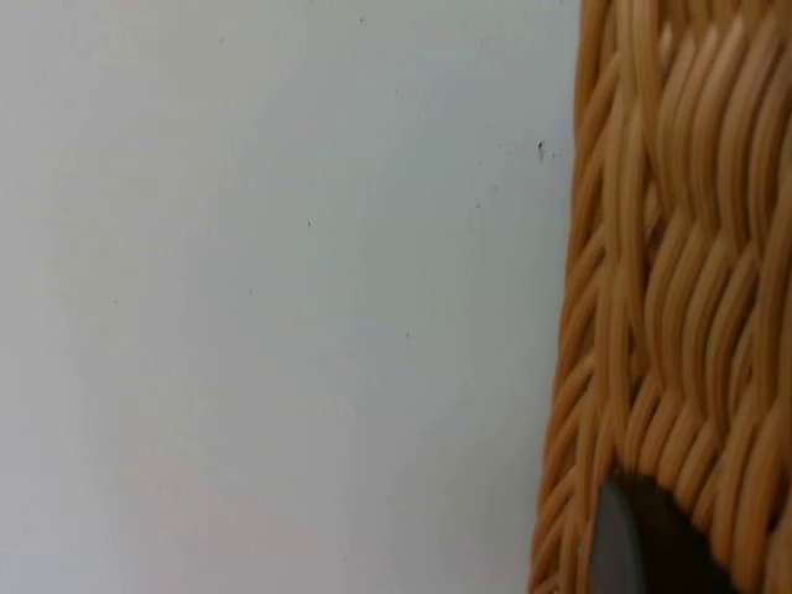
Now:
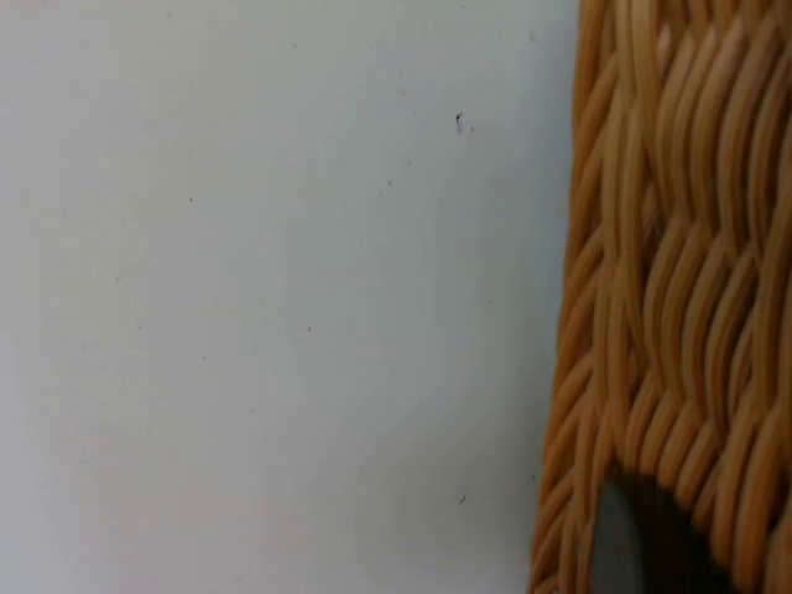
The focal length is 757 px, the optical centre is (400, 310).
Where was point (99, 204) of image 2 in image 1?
[234, 229]
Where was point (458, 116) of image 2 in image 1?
[540, 145]
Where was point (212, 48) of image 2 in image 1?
[325, 96]
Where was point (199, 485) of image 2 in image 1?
[313, 472]
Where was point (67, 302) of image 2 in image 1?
[208, 310]
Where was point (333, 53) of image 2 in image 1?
[427, 94]
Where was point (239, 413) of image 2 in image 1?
[347, 409]
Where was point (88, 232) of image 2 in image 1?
[225, 251]
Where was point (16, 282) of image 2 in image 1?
[169, 293]
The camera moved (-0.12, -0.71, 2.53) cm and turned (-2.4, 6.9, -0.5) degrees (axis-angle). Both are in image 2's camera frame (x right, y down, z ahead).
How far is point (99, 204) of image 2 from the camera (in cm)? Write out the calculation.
In image 1: (234, 229)
Lens distortion: small
Without the rotation = (234, 229) rotated by (2.4, -6.9, 0.5) degrees = (135, 191)
Shift in x = 135 - 99 = 36 px
Pixels from centre = 135 - 400 = -265 px
Depth = (focal length * move right - pixels from centre * move ahead) / shift = (757 * (-0.12) - (-265) * 2.53) / 36 = (-90.84 - (-670.45)) / 36 = 579.61 / 36 = 16.1 cm
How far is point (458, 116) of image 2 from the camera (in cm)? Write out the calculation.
In image 1: (540, 145)
Lens distortion: small
Without the rotation = (540, 145) rotated by (2.4, -6.9, 0.5) degrees = (450, 115)
Shift in x = 450 - 458 = -8 px, too small to triangulate
Estimated depth: about 21.5 cm
